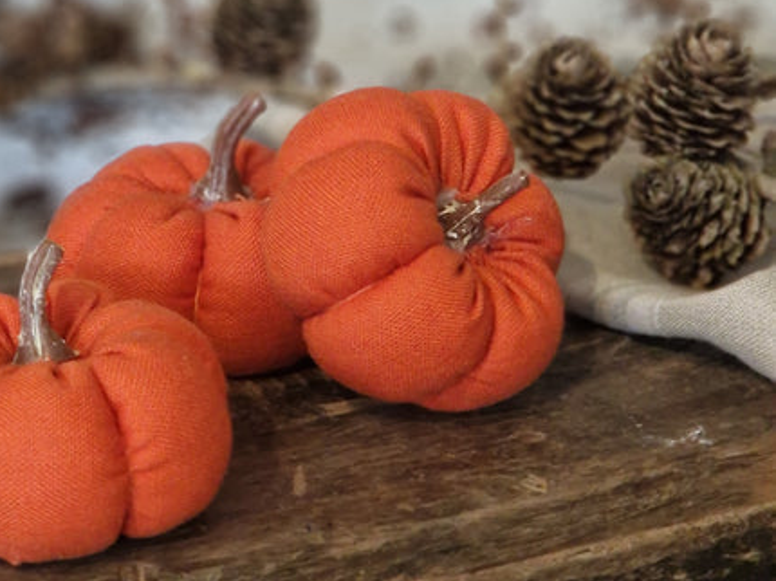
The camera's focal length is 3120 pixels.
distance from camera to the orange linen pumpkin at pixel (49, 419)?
27.3 inches.

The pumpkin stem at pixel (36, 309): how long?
1.1 inches.

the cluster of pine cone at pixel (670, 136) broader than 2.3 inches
Yes.

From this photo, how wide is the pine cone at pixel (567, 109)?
1.3 inches.

